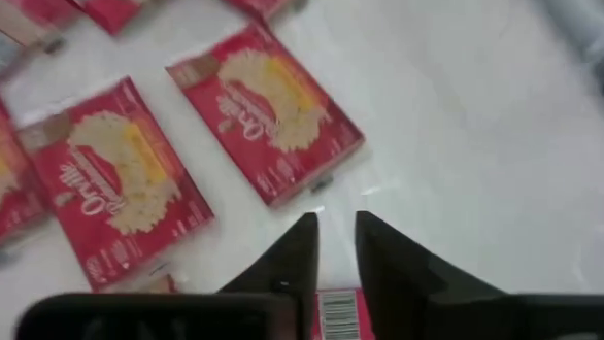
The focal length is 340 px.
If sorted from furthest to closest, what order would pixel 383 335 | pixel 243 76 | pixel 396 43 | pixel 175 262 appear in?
pixel 396 43 > pixel 243 76 > pixel 175 262 > pixel 383 335

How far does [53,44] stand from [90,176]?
149mm

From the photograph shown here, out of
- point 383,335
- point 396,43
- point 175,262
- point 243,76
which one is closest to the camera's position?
point 383,335

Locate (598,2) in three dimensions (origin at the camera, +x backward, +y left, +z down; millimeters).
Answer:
(-324, -293, -165)

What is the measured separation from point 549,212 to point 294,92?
0.788 feet

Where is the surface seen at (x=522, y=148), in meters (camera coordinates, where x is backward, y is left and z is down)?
(-0.294, -0.197, -0.019)

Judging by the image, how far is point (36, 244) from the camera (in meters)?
0.252

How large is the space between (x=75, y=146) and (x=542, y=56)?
17.17 inches

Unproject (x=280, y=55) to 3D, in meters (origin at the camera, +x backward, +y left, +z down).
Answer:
(-0.303, 0.019, -0.105)

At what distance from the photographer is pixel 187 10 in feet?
1.081

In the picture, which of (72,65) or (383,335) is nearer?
(383,335)

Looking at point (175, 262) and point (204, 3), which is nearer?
point (175, 262)

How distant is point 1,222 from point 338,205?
0.849 feet

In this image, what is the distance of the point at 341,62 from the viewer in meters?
0.317

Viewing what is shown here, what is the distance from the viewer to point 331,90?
0.307m

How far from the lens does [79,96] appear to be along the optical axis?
0.972 feet

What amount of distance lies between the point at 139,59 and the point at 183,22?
57mm

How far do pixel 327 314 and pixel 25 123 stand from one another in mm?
301

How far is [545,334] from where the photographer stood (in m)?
0.035

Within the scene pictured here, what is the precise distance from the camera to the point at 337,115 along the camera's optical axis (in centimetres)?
28.3

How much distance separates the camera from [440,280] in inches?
2.42

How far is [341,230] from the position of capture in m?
0.267

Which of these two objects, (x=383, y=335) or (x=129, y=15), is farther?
(x=129, y=15)
